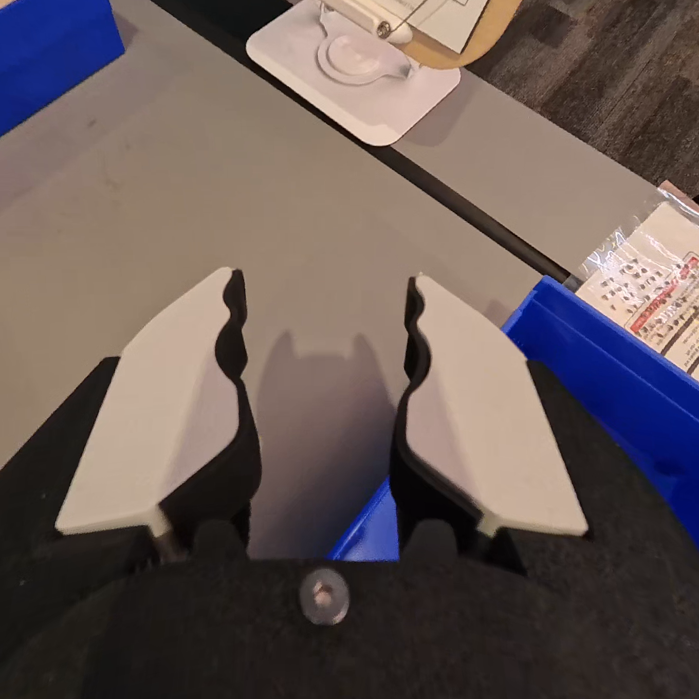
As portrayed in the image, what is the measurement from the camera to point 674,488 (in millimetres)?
371

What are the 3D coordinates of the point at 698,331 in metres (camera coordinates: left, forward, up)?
(-0.332, 0.416, 0.020)

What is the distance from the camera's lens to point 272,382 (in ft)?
1.200

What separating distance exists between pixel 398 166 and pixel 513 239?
143mm

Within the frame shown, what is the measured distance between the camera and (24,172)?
0.392 m

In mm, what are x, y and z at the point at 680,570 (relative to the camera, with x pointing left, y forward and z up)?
(-44, 62, -29)

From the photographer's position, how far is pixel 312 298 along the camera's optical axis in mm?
388

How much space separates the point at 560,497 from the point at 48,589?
0.072 m

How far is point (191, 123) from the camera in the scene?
42.5 centimetres

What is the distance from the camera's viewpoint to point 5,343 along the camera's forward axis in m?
0.350

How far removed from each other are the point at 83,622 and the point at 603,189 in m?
0.545

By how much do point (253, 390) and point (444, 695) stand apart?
33.0 cm

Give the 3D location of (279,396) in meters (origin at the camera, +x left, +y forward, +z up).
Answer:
(0.062, 0.363, -0.038)

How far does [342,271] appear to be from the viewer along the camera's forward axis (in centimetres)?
39.8

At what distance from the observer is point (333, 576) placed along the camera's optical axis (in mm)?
54

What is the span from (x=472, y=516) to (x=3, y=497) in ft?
0.231

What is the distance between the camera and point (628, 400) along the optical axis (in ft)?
1.119

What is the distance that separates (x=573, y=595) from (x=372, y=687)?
29 mm
